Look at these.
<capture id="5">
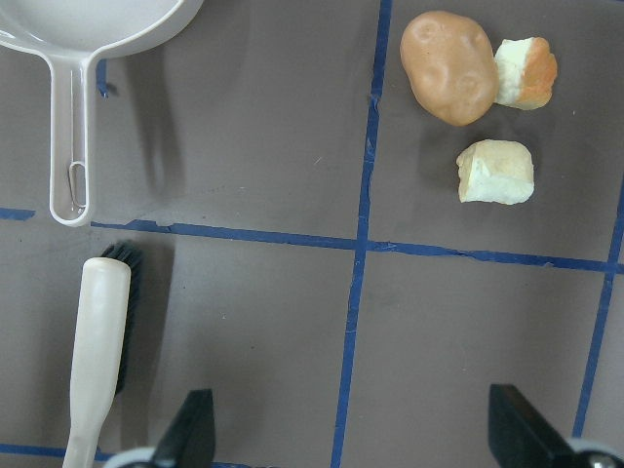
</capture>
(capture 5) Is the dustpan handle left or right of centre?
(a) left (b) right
a
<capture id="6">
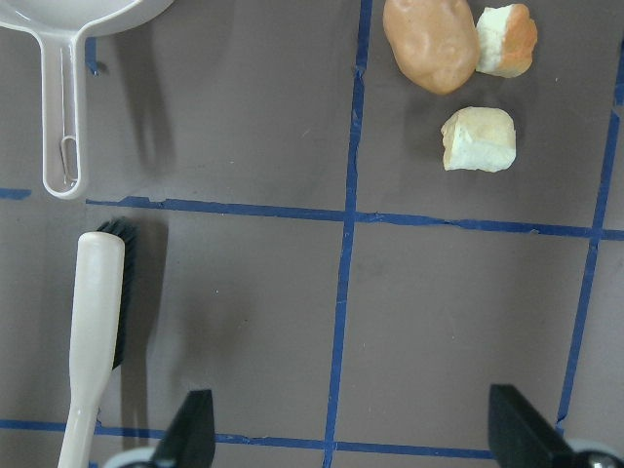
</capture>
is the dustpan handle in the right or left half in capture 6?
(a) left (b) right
a
